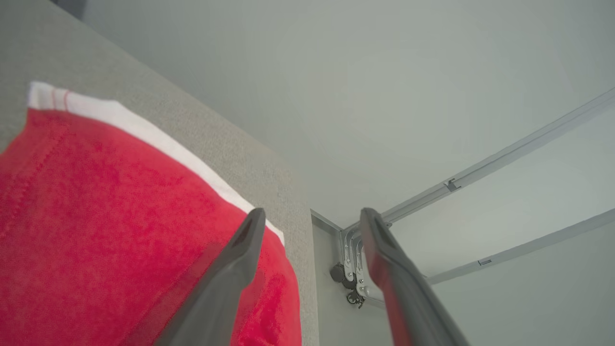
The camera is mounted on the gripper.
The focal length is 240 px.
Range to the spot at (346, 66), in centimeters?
That's 53.4 centimeters.
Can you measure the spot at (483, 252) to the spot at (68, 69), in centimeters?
Estimated: 104.0 centimeters.
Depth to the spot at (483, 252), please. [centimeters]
It's about 78.5 centimeters away.
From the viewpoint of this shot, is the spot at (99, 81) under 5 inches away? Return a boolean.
false
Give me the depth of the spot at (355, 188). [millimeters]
Approximately 824 millimeters.
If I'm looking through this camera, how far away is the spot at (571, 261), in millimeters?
Estimated at 614 millimeters.
